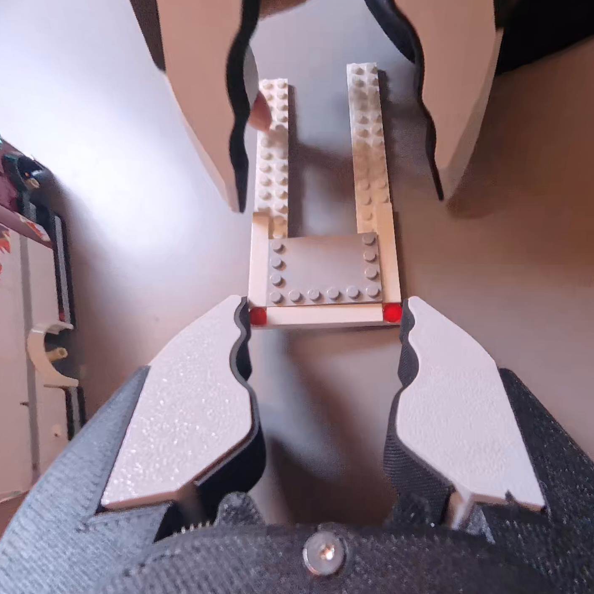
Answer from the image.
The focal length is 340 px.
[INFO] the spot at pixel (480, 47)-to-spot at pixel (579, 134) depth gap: 2 inches
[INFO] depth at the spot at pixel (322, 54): 8 inches
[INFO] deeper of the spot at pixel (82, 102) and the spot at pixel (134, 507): the spot at pixel (82, 102)
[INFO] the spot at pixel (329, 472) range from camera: 5 inches
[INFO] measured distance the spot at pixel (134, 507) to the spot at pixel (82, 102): 10 inches
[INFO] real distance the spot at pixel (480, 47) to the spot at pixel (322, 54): 5 inches
